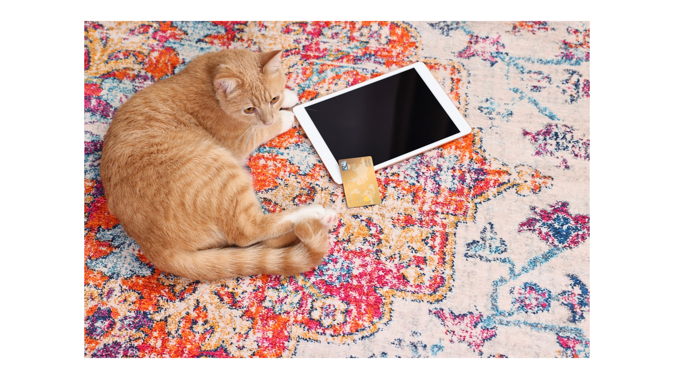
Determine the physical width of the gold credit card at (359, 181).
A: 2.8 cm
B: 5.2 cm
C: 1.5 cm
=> B
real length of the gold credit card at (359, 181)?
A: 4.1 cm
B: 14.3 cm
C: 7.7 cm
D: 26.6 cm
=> C
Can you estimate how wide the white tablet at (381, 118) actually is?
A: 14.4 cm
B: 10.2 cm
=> A
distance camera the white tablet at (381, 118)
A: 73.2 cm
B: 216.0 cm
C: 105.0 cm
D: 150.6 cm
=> A
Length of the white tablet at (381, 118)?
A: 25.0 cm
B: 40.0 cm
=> A
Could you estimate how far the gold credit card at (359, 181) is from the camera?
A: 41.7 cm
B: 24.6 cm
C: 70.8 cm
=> C
